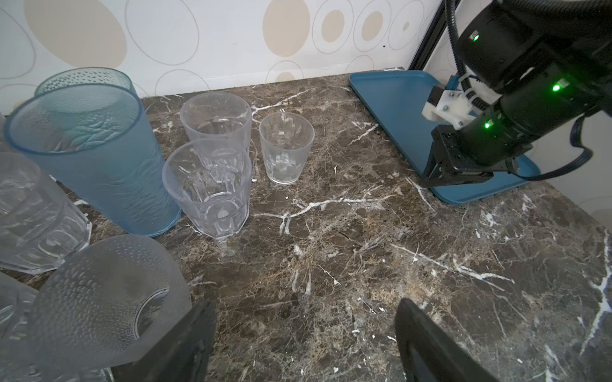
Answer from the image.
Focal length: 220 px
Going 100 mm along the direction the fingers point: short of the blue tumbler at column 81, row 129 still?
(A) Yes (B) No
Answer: A
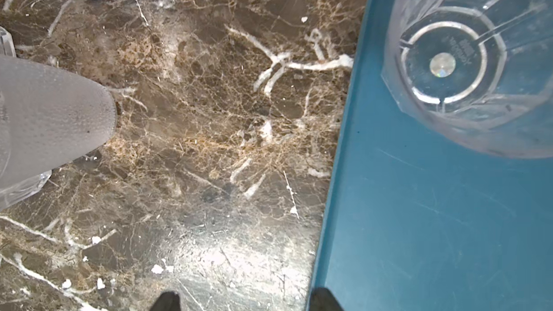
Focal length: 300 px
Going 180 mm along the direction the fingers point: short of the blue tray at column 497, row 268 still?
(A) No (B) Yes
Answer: A
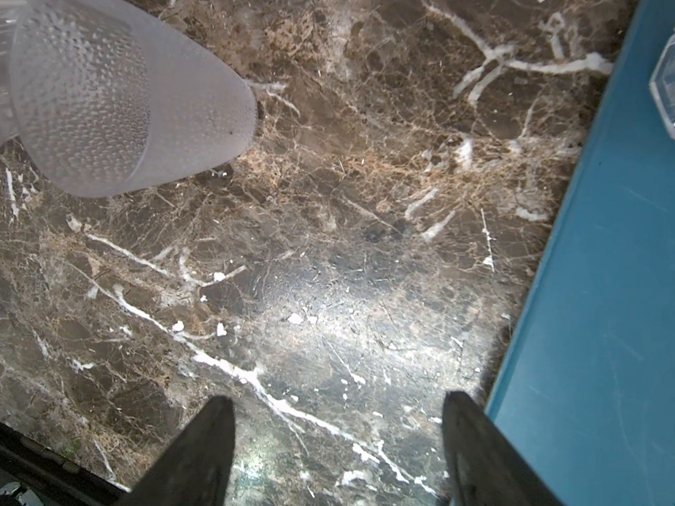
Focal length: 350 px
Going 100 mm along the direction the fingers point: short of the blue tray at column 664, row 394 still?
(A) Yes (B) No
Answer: B
